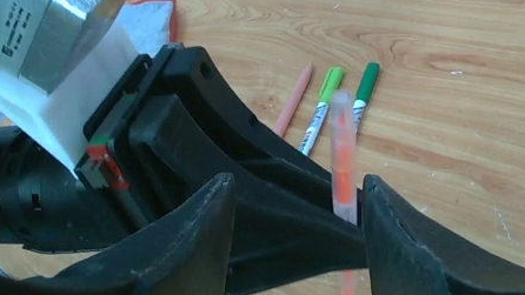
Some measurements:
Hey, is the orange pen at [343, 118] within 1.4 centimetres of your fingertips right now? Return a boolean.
False
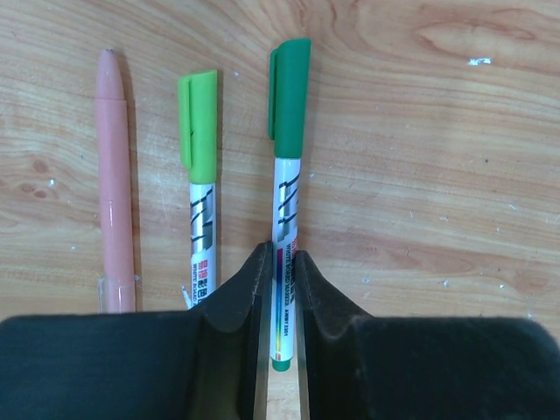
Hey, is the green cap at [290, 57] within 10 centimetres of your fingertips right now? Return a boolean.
True
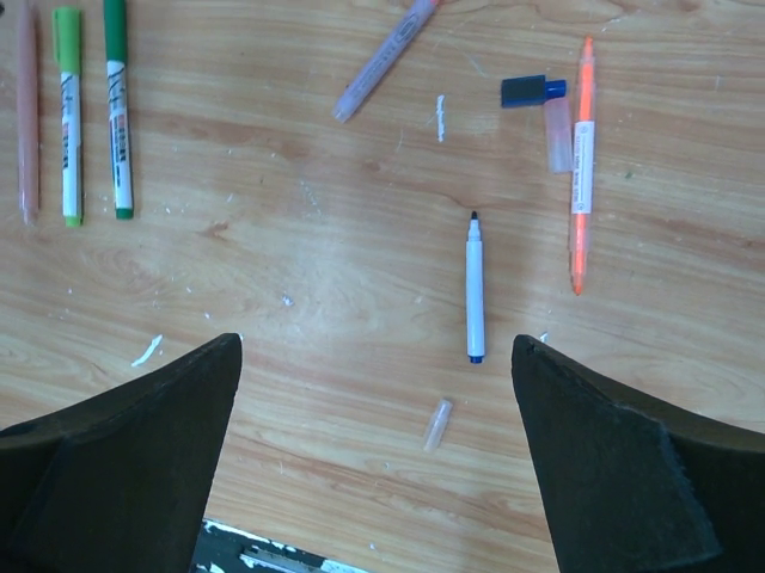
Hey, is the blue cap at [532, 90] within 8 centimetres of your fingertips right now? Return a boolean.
False
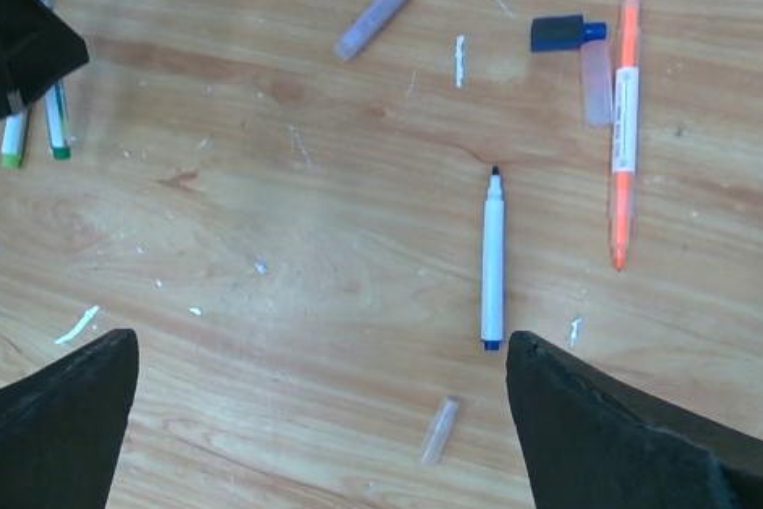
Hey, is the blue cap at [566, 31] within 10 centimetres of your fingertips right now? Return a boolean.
False
